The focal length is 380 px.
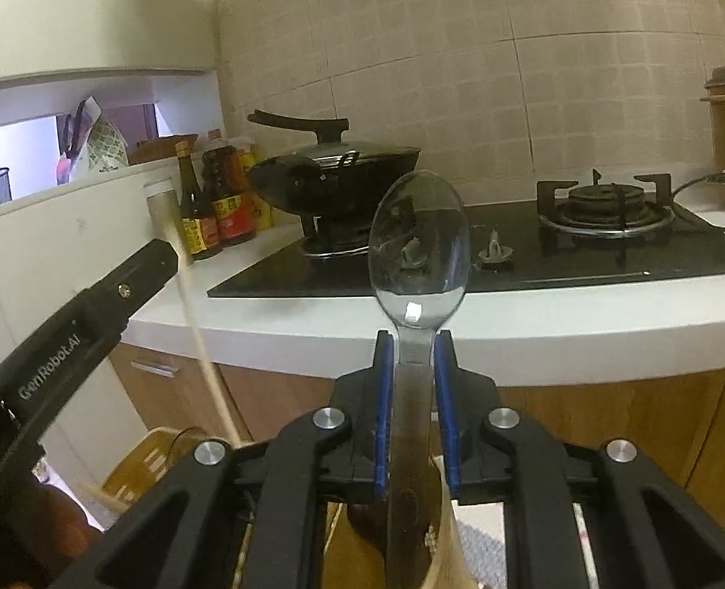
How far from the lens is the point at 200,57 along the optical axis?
2.880ft

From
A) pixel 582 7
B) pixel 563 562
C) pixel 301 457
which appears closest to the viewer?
pixel 563 562

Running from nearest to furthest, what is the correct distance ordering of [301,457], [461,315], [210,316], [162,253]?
[301,457], [162,253], [461,315], [210,316]

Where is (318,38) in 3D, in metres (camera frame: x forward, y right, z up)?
(0.808, -0.132, 0.633)

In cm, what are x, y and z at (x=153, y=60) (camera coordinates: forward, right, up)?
(74.1, -56.3, 56.8)

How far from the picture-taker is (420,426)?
125mm

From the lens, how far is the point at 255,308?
47.3 centimetres

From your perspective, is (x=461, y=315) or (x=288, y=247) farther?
(x=288, y=247)

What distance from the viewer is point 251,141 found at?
97.7cm

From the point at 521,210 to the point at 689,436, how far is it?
1.579ft

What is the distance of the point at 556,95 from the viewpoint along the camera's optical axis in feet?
2.159

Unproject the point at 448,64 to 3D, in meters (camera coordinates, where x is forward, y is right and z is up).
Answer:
(0.723, 0.178, 0.507)

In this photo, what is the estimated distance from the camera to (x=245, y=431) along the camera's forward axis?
55.0 cm

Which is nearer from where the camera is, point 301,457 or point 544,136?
point 301,457

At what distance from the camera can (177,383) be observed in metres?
0.577

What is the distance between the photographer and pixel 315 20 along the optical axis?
2.584 ft

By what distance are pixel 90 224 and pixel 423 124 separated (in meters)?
0.779

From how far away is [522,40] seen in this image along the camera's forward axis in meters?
0.633

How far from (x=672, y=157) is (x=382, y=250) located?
85.1 centimetres

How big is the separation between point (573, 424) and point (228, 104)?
1.129 m

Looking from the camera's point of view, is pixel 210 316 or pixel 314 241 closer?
pixel 210 316

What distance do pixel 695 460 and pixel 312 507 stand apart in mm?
464

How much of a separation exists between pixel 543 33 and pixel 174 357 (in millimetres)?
932
